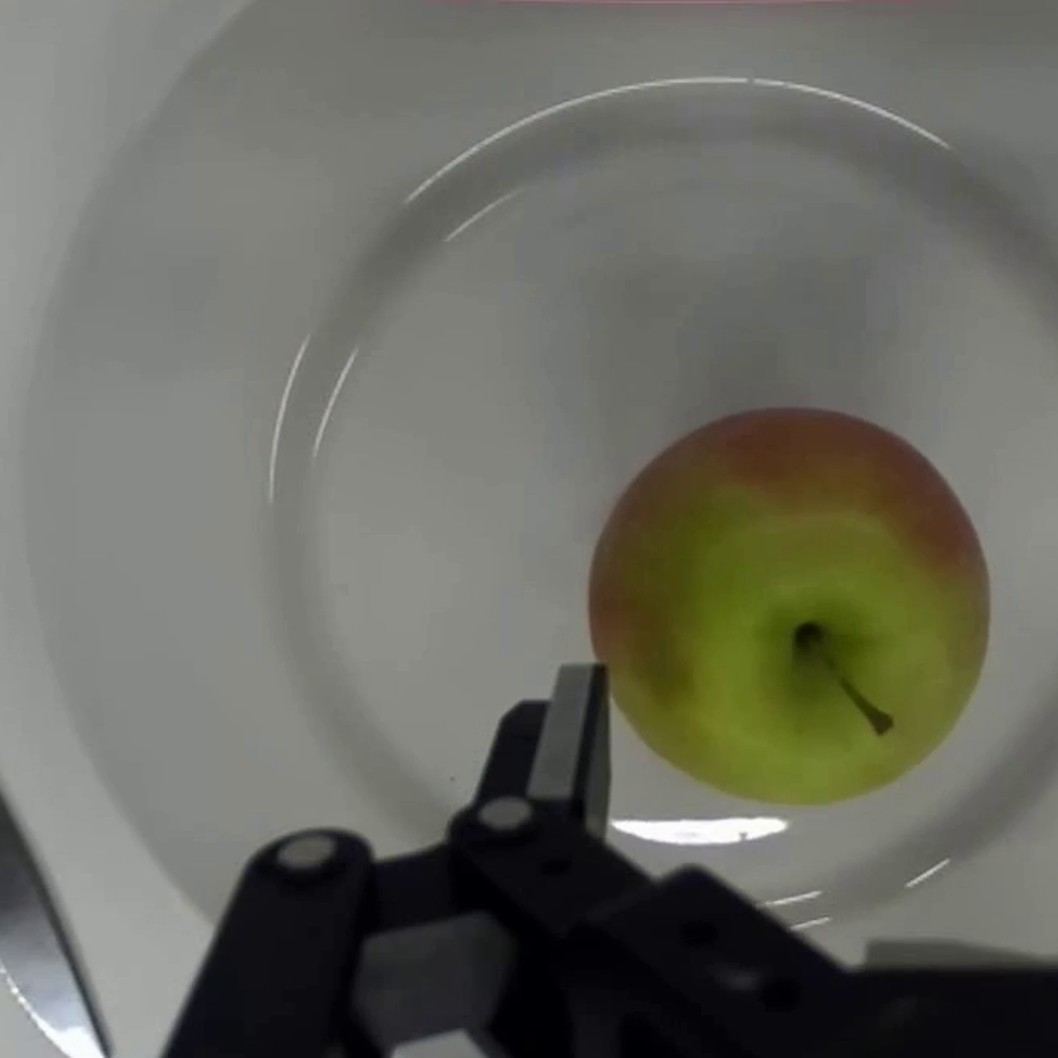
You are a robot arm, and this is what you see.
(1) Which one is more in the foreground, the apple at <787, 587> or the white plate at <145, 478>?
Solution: the apple
